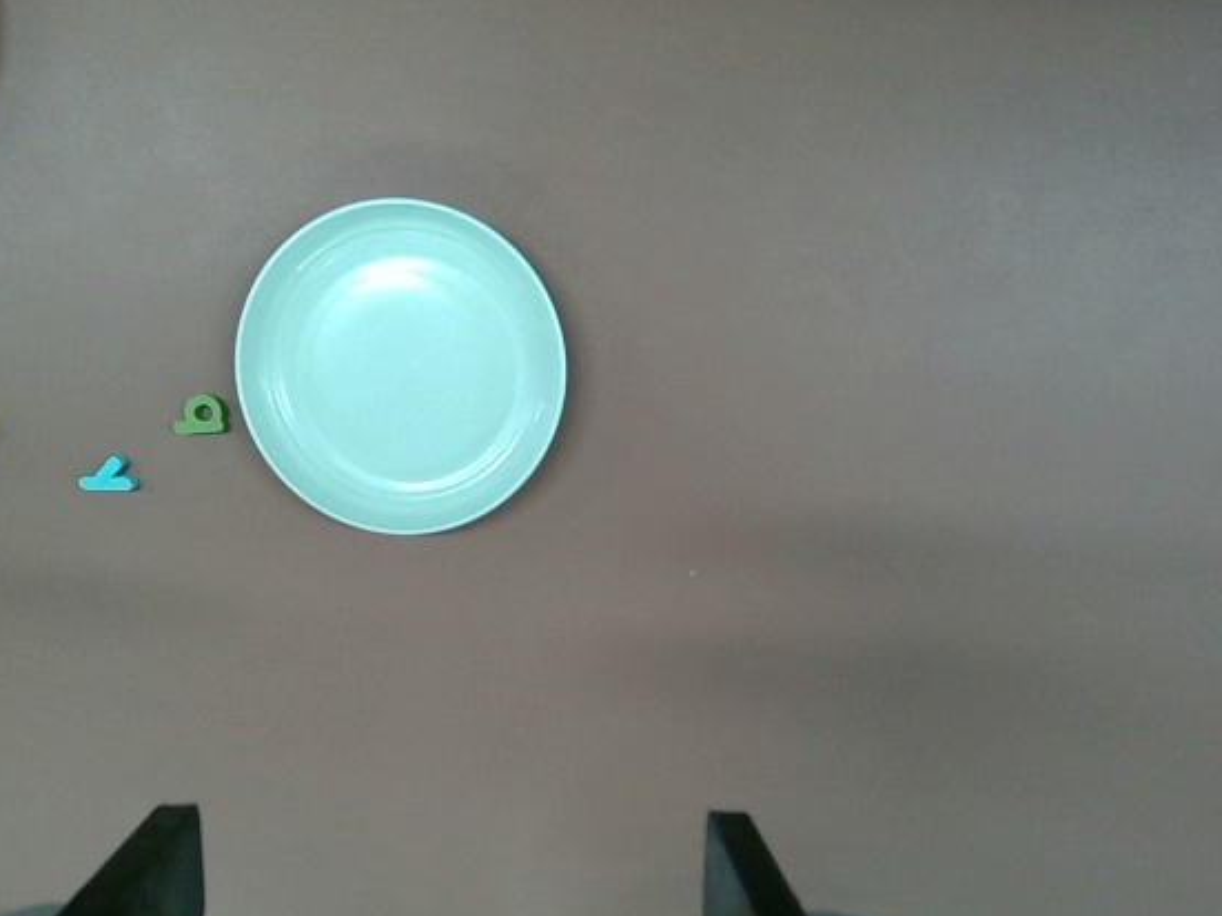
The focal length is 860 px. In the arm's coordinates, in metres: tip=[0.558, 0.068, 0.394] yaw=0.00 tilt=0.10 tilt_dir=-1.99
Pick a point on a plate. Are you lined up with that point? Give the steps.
Plate: at (402, 353)
Spot straight below the gripper: (518, 489)
Gap right in the image ≈ -0.072 m
Gap up in the image ≈ 0.083 m
Image right, in the arm's axes = (cos(yaw), sin(yaw)) = (cos(0.00), sin(0.00)) = (1.000, 0.000)
Image up, in the arm's axes = (-sin(yaw), cos(yaw)) = (0.000, 1.000)
Move = gap right × image right + gap up × image up = -0.072 × (1.000, 0.000) + 0.083 × (0.000, 1.000) = (-0.072, 0.083) m
Target = tip + move = (0.558, 0.068) + (-0.072, 0.083) = (0.486, 0.151) m
Distance to move = √((-0.072)² + 0.083²) = 0.110 m
Lined up (within 0.02 m)? 0.110 ≥ 0.02, so no
